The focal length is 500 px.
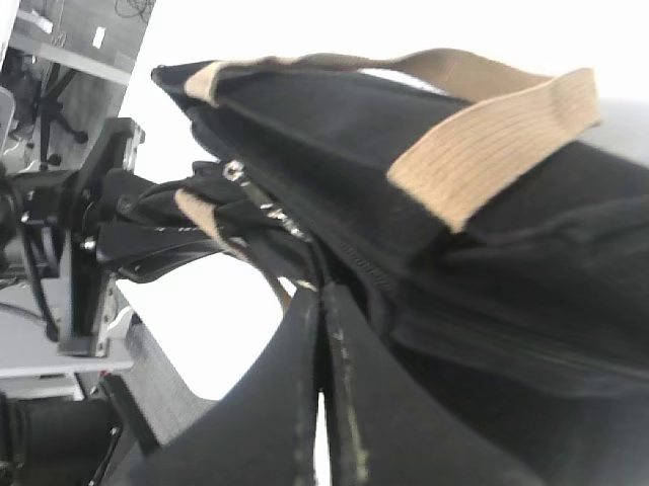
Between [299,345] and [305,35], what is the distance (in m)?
0.37

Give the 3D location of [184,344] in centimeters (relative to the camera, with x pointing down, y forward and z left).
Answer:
(12.6, 52.3, 14.9)

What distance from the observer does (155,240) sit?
271 mm

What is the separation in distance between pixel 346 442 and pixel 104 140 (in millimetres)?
287

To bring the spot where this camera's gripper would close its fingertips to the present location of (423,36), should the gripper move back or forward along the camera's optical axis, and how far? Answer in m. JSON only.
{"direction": "forward", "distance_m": 0.213}

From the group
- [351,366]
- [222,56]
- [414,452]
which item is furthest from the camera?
[222,56]

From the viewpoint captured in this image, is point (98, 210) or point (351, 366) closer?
point (351, 366)

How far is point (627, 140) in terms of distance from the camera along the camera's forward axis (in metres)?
0.25

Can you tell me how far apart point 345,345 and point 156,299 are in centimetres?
52.1

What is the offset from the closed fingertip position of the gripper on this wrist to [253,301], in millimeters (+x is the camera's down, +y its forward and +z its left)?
(44, 326, 65)

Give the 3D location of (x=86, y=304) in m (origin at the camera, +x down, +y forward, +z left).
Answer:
(0.044, 0.274, 0.131)

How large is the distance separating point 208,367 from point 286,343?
43.0 centimetres

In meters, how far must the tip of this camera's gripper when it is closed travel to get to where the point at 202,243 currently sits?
0.17

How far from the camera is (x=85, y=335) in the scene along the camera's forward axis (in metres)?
0.27

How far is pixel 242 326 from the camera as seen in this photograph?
1.494 feet

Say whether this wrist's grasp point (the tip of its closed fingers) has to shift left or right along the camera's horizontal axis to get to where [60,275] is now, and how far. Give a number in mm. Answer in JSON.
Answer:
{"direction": "left", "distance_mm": 144}

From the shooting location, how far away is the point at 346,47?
383 mm

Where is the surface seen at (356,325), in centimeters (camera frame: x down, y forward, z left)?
(2.0, 9.7, -0.6)

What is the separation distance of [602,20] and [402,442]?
269mm

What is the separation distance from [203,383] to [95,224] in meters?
0.27

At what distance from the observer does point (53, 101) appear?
2.72 m

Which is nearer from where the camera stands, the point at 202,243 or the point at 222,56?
the point at 202,243

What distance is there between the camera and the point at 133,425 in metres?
0.59

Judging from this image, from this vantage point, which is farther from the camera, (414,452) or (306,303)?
(306,303)

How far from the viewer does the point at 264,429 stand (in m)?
0.07

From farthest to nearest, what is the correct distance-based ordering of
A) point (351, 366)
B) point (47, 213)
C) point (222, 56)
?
point (222, 56)
point (47, 213)
point (351, 366)

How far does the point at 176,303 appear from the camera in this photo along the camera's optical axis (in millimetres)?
538
